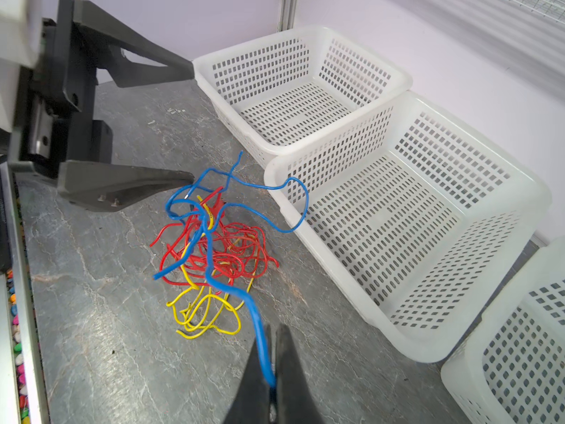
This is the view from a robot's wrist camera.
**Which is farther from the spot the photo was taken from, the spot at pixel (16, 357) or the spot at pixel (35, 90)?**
Farther: the spot at pixel (16, 357)

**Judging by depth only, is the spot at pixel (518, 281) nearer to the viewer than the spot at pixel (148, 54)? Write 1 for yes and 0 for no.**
0

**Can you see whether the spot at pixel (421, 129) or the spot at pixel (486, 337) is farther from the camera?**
Looks like the spot at pixel (421, 129).

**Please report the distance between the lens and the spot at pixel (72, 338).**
The spot at pixel (72, 338) sits about 27.8 cm away.

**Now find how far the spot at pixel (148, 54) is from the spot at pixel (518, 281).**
About 41.6 cm apart.

